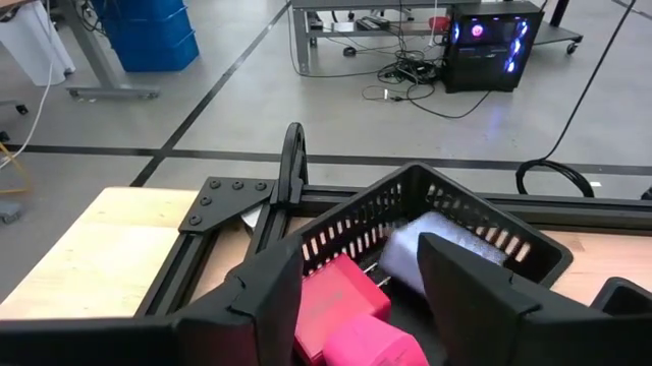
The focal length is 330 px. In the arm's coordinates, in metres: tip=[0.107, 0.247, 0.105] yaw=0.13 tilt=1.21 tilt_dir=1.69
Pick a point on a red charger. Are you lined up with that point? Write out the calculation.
Red charger: at (342, 295)
Where the gripper would land, going straight down: (349, 334)
Gap right in the picture ≈ -0.001 m
Gap up in the picture ≈ 0.028 m
Picture right, in the arm's axes = (cos(yaw), sin(yaw)) = (cos(0.13), sin(0.13)) = (0.992, 0.130)
Picture up, in the arm's axes = (-sin(yaw), cos(yaw)) = (-0.130, 0.992)
Move = gap right · picture right + gap up · picture up = -0.001 · (0.992, 0.130) + 0.028 · (-0.130, 0.992) = (-0.005, 0.028) m
New position = tip + move = (0.107, 0.247) + (-0.005, 0.028) = (0.102, 0.275) m
Length of the move = √((-0.005)² + 0.028²) = 0.028 m
Lined up (within 0.02 m)? 0.028 ≥ 0.02, so no
